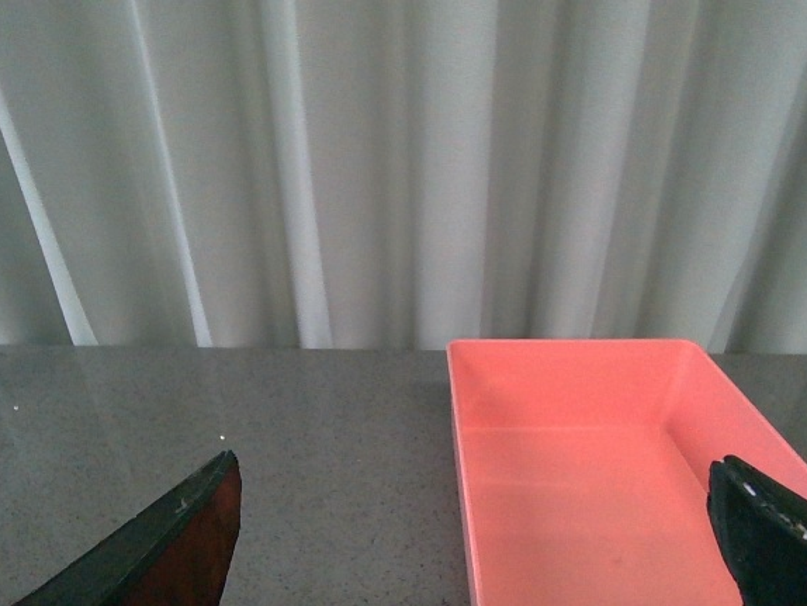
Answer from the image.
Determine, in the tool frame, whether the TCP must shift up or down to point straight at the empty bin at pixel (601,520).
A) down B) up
A) down

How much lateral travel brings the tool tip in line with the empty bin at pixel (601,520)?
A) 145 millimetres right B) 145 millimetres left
A) 145 millimetres right

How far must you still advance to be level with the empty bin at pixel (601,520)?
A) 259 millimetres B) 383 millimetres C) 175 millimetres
A) 259 millimetres

